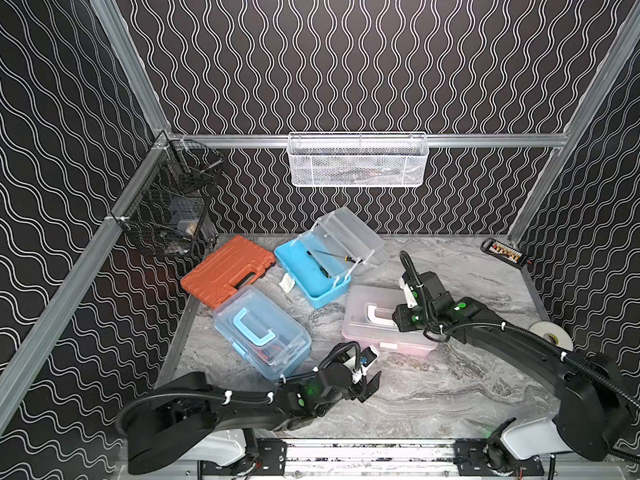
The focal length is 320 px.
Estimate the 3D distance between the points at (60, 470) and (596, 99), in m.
1.49
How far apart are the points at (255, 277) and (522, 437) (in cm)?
83.6
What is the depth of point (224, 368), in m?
0.91
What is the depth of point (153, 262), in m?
0.90
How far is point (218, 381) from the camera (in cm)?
87.7
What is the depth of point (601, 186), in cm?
83.2
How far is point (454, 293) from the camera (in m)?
1.07
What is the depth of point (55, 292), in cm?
58.5
